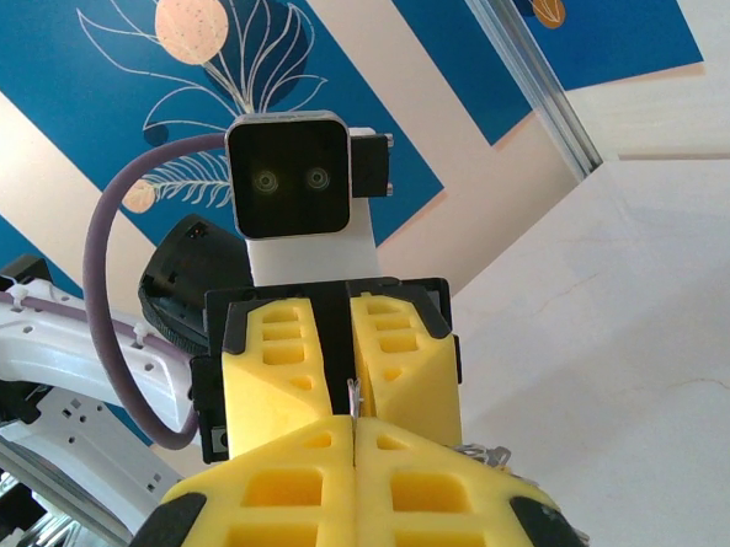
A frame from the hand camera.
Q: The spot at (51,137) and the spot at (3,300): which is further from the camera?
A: The spot at (51,137).
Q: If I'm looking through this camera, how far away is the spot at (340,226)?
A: 18.3 cm.
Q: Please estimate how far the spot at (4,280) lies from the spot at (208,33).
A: 49.3 cm.
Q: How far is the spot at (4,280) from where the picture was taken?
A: 35.0 cm.
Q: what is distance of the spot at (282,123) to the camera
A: 16.4 cm.
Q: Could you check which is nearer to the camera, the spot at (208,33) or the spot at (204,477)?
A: The spot at (204,477).
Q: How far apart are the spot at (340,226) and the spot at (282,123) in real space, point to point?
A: 4.3 cm.
